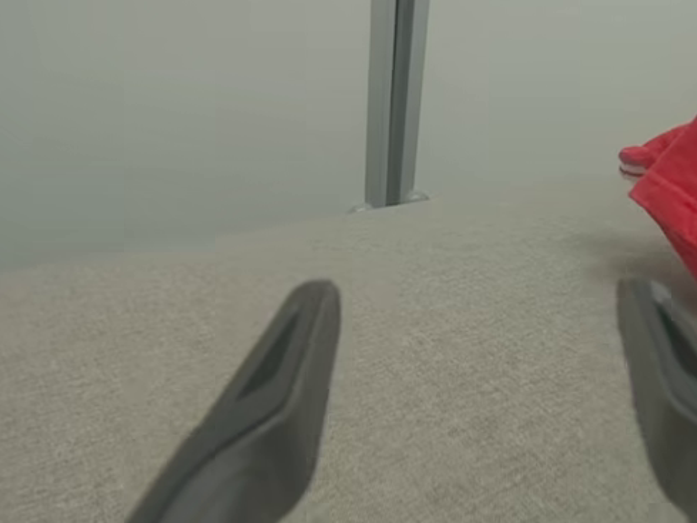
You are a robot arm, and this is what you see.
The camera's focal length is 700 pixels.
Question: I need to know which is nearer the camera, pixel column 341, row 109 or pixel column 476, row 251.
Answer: pixel column 476, row 251

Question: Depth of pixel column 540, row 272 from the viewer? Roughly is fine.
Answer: roughly 34 cm

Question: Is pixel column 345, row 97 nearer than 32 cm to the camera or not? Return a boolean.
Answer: false

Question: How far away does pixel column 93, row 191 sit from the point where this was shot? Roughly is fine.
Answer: roughly 64 cm

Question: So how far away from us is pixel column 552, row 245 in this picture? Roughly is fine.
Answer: roughly 37 cm

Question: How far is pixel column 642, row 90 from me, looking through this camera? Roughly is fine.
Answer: roughly 91 cm

